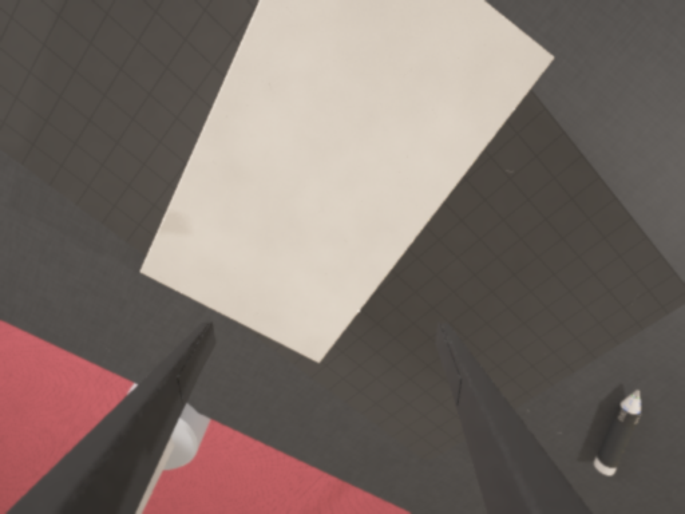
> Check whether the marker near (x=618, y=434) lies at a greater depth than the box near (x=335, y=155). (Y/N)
Y
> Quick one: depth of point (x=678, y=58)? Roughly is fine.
Roughly 0.24 m
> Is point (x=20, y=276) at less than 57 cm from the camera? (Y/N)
Y
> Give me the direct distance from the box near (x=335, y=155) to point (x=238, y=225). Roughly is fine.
Roughly 0.07 m
